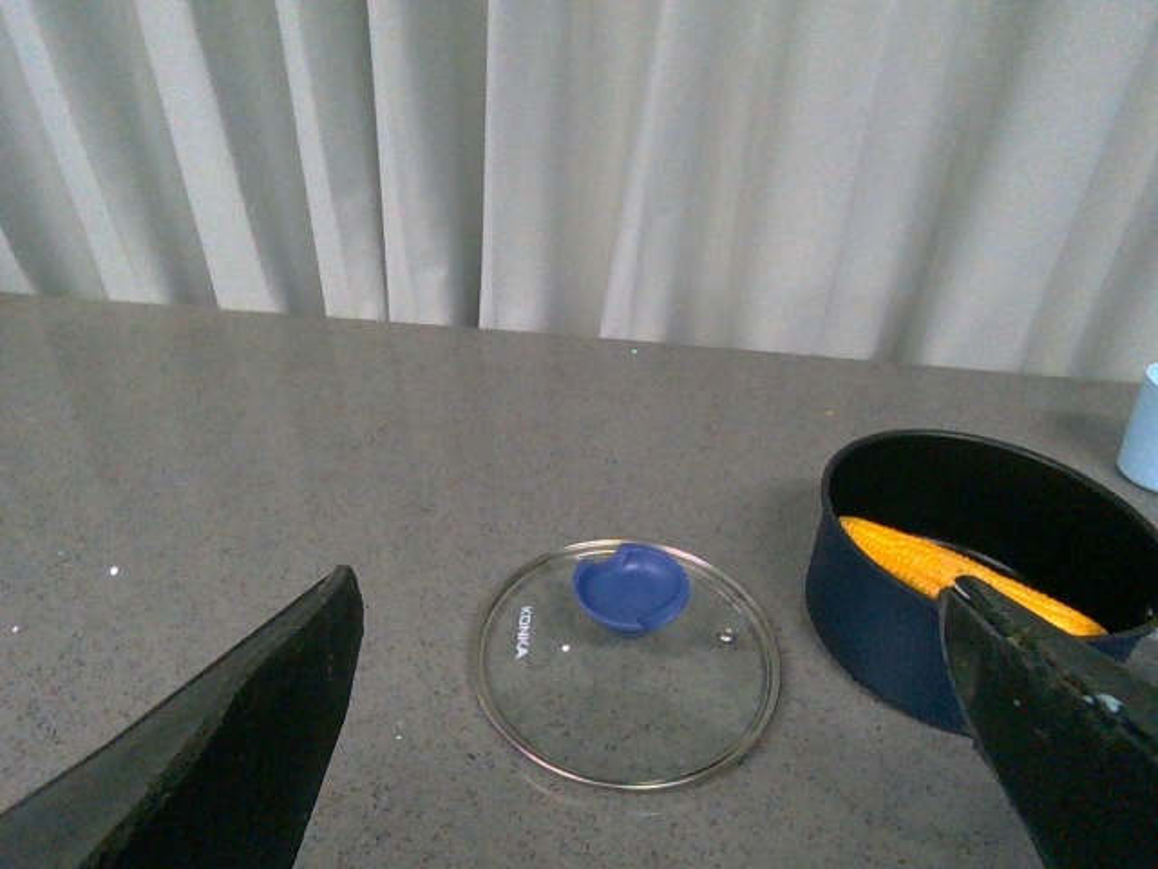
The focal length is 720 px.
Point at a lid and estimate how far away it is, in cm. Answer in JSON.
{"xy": [625, 665], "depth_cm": 39.3}
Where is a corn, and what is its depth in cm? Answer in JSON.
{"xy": [914, 560], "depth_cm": 38.1}
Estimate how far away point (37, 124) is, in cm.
72.6
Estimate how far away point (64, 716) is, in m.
0.363
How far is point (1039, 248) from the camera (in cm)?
64.3
